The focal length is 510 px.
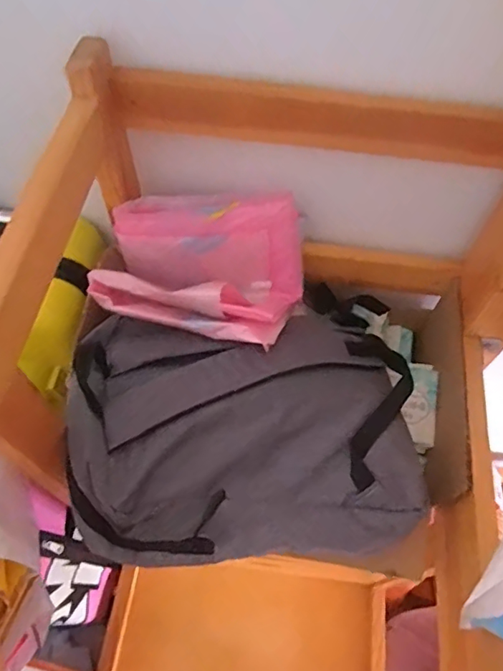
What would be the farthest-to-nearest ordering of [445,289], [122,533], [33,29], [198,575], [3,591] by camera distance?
[198,575] → [445,289] → [122,533] → [3,591] → [33,29]

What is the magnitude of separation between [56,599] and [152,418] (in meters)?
0.50

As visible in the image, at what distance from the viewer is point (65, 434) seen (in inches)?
22.35

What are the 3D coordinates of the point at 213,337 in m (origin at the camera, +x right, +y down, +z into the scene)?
(-0.047, 0.002, 0.633)

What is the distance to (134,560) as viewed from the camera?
1.798 ft

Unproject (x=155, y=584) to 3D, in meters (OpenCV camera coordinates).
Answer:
(-0.199, 0.514, 1.054)

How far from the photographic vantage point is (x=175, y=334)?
0.65 m

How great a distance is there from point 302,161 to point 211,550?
48.6cm

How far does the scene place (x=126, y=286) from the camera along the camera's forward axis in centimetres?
61.8

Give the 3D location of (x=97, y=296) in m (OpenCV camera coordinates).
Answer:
(-0.195, -0.049, 0.647)

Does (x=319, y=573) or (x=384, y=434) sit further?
(x=319, y=573)

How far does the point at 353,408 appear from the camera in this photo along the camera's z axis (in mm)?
623

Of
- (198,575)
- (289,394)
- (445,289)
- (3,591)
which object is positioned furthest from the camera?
(198,575)

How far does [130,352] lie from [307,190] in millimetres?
327

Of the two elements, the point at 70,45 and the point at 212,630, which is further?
the point at 212,630

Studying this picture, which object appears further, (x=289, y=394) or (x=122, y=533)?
(x=289, y=394)

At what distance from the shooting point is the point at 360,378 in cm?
63.9

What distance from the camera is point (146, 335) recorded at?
25.73 inches

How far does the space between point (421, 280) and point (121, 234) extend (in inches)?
18.08

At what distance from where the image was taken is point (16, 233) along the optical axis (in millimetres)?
442

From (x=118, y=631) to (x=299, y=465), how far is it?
2.055 feet

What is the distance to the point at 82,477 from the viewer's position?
0.55 metres

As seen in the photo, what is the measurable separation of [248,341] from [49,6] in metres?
0.39
